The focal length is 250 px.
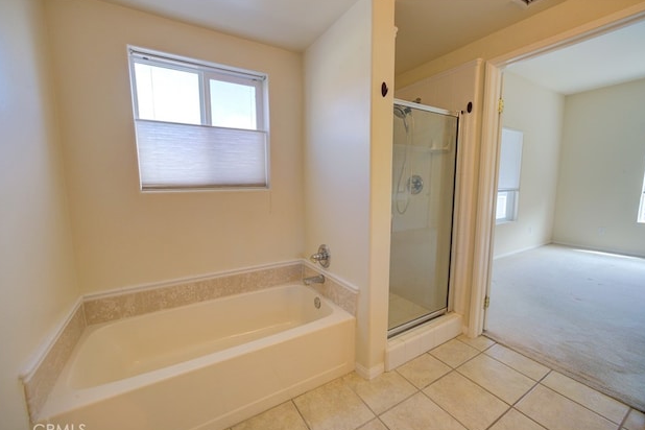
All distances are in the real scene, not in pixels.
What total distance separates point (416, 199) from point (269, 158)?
1276mm

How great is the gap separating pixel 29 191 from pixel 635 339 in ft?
13.1

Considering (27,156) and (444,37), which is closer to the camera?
(27,156)

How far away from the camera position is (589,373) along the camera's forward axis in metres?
1.64

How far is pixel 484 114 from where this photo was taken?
1.90 metres

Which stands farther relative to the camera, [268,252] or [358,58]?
[268,252]

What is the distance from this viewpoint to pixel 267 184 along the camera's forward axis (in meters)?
2.14

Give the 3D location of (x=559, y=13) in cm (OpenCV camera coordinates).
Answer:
(142, -120, 151)

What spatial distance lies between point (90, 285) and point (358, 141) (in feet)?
6.33

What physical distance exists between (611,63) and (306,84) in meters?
4.03

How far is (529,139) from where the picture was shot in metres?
4.13

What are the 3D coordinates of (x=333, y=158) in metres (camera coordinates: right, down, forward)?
(0.08, -0.41, 1.82)

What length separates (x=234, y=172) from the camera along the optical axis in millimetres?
2014

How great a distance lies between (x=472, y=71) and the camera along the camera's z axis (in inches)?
75.7

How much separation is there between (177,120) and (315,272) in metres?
1.55

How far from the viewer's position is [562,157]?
4.72 metres

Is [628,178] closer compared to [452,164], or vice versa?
[452,164]

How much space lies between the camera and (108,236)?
163cm

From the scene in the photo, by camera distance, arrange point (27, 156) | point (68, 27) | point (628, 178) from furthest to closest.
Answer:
point (628, 178)
point (68, 27)
point (27, 156)

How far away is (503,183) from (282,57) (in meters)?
3.69

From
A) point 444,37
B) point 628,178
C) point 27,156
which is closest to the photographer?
point 27,156

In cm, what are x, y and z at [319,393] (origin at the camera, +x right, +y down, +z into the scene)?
(-2, 109, 153)

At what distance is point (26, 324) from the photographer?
1007 mm
